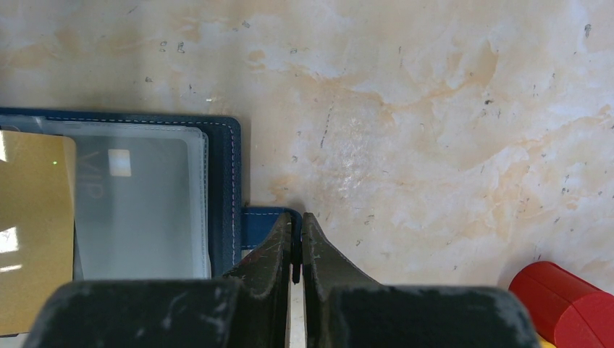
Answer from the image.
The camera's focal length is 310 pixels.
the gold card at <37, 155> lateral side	left
